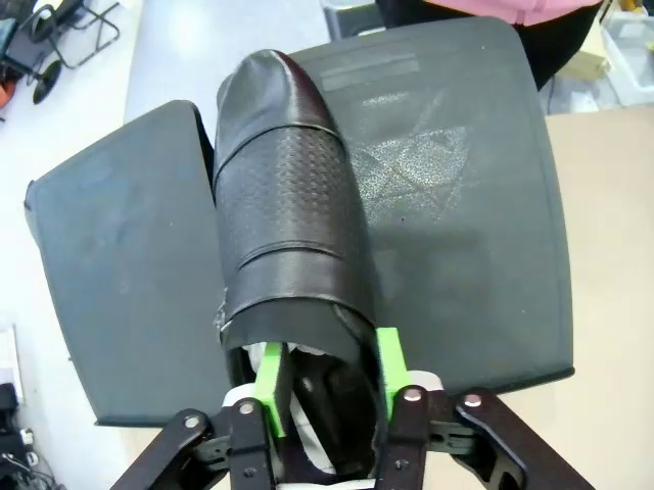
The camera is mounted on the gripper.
Find the depth of the spot at pixel (158, 271). -> 26.1 cm.
does the stand at (459, 204) sit further than 40 cm away from the lens -> No.
Depth-wise, the spot at pixel (385, 299) or the spot at pixel (282, 190): which comes first? -> The spot at pixel (282, 190).
distance camera the spot at pixel (402, 329) -> 23.2 cm.
how far away is the spot at pixel (288, 297) from the camera in this shot -> 14.0 cm.
